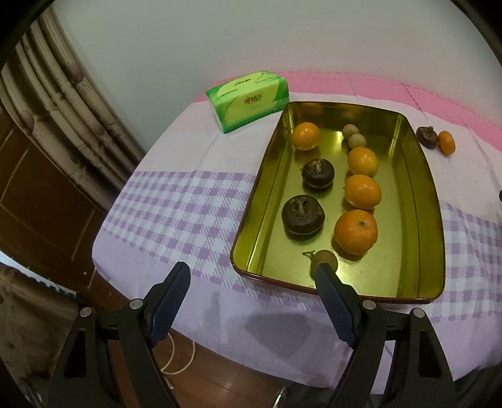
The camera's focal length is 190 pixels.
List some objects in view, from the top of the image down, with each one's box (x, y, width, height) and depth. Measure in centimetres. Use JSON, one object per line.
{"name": "green tissue pack", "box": [206, 71, 83, 62], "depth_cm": 27.5}
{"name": "gold metal tray", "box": [230, 102, 215, 201], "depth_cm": 13.9}
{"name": "orange fruit", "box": [291, 122, 30, 29], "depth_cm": 22.0}
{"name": "orange fruit", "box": [348, 146, 30, 31], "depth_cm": 17.7}
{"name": "dark brown water chestnut", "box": [302, 158, 33, 31], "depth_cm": 19.3}
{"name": "orange fruit", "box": [344, 174, 38, 36], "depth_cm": 16.0}
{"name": "dark brown water chestnut", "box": [281, 195, 44, 44], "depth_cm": 17.0}
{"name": "orange fruit", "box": [333, 209, 45, 47], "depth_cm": 14.2}

